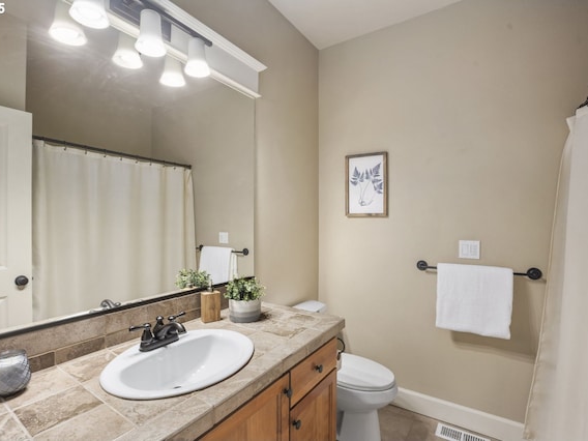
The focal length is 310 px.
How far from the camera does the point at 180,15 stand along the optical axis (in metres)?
1.34

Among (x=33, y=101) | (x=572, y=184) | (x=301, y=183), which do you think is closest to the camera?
(x=33, y=101)

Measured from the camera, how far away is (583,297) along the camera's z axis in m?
1.30

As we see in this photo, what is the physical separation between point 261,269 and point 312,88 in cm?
143

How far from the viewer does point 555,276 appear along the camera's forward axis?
1.57 metres

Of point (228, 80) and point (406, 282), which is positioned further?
point (406, 282)

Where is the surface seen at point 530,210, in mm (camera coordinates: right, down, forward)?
(1323, -56, 1735)

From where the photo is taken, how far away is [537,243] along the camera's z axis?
1722 mm

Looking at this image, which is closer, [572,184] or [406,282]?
[572,184]

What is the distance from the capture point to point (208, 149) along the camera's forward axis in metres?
1.59

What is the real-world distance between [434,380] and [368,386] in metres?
0.69

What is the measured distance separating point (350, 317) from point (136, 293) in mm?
1561

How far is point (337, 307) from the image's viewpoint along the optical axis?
236 centimetres

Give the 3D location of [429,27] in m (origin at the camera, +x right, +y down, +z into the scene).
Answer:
(0.88, -1.26, 2.00)

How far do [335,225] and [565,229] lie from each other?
131cm

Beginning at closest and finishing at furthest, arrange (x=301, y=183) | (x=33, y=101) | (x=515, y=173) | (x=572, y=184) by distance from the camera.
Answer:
(x=33, y=101) < (x=572, y=184) < (x=515, y=173) < (x=301, y=183)

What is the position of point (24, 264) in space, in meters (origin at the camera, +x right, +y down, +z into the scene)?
(-0.85, 0.14, 0.95)

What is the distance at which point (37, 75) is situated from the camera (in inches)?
38.5

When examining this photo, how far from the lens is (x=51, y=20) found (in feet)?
3.30

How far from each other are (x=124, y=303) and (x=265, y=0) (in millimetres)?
1880

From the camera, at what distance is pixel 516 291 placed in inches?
69.9

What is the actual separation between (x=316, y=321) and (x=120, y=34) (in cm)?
145

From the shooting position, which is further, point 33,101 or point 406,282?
point 406,282
